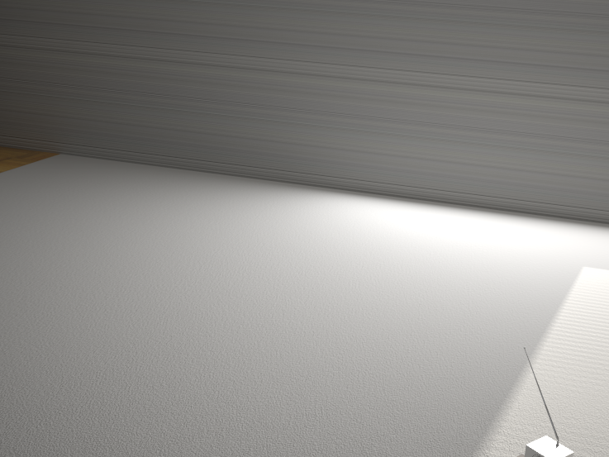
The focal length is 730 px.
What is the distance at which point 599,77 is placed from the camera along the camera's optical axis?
16.4ft

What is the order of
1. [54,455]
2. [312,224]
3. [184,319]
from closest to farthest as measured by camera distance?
1. [54,455]
2. [184,319]
3. [312,224]

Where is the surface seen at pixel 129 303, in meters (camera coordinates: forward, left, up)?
(3.35, 0.79, -0.34)

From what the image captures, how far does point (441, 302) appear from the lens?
364 centimetres

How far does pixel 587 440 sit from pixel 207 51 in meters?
4.09

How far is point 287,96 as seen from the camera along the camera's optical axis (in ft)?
18.2

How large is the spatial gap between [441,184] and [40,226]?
2.85 meters

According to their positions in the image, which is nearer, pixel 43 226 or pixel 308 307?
pixel 308 307

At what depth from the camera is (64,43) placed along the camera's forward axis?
5.89 meters

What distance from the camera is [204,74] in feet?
18.6

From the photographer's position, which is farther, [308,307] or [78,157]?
[78,157]

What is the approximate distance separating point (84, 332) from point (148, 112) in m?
3.16

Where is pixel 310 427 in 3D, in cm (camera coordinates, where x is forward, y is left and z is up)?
(251, -2, -66)

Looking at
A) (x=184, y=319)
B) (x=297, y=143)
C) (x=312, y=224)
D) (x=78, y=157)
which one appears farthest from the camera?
(x=78, y=157)

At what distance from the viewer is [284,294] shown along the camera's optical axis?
11.8ft

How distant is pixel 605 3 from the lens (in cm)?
486

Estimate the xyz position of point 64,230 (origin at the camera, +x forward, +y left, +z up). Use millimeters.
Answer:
(4267, 1391, -7)

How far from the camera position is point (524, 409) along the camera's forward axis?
2723 mm

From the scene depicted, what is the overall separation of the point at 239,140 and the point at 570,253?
8.59 ft

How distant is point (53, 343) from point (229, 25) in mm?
3297

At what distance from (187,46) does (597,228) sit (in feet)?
11.0

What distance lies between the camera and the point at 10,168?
5.55m

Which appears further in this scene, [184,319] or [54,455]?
[184,319]
